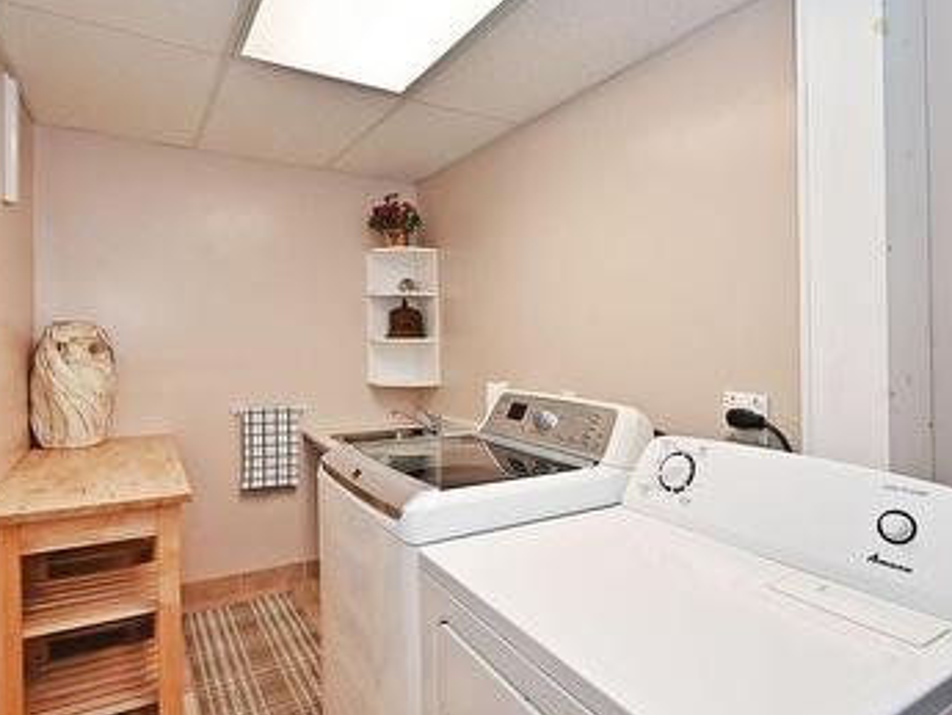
<question>For my lab report, what is the width of the decorative vase? Use a full sentence.</question>
<answer>The width of the decorative vase is 0.26 meters.</answer>
<question>What would you say the width of the wall-mounted shelf at (387, 299) is? Use a full sentence.</question>
<answer>To fit around the wall-mounted shelf at (387, 299), the fingers should spread 0.30 meters.</answer>
<question>From the camera, how far is the washer control panel at (840, 525)? Use a full sentence.</question>
<answer>The washer control panel at (840, 525) appears at a camera distance of 1.14 meters.</answer>
<question>Which object is bigger overall: the decorative vase or the wall-mounted shelf at (387, 299)? Use a full sentence.</question>
<answer>In the comparison of the decorative vase and the wall-mounted shelf at (387, 299), the larger is the wall-mounted shelf.</answer>
<question>If I'm looking through this camera, how far away is the decorative vase? Use a full sentence.</question>
<answer>The range from the camera to the decorative vase is 2.19 meters.</answer>
